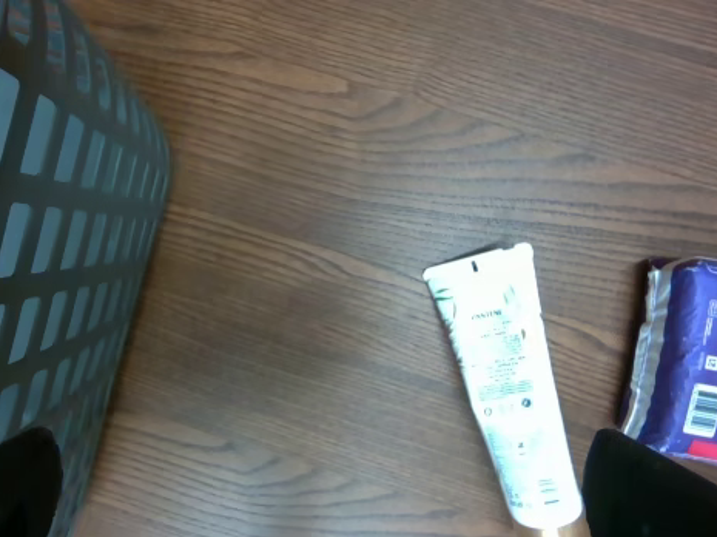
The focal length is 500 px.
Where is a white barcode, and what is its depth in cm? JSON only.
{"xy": [706, 394], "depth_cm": 31.5}
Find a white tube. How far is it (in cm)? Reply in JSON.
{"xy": [484, 286], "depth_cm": 34.7}
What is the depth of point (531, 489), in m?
0.334
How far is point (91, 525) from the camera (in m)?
0.397
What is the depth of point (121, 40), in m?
0.375
